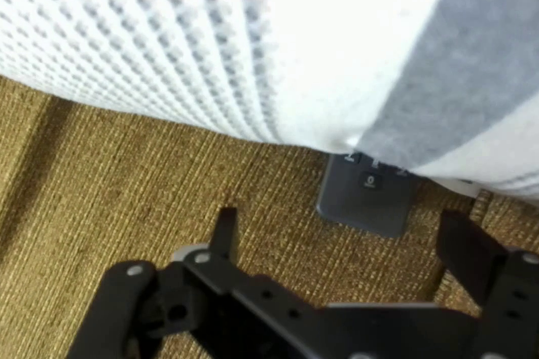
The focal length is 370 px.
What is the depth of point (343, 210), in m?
0.187
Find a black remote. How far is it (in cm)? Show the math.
Position in the image: (367, 196)
Edge pixels: (322, 180), (411, 206)
Apparent size = √((411 - 322)² + (206 - 180)²) = 93 px
Actual size ≈ 4.5 cm
Depth = focal length · actual size / apparent size = 370 · 4.5 / 93 = 17.9 cm
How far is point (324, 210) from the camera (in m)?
0.189
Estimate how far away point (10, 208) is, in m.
0.222
